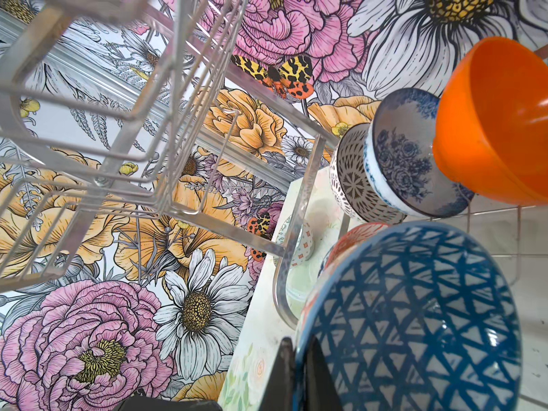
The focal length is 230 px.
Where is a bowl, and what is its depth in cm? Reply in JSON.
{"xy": [505, 109], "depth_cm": 16.8}
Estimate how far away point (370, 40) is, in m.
0.298
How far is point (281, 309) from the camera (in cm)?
25.1
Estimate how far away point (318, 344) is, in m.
0.085
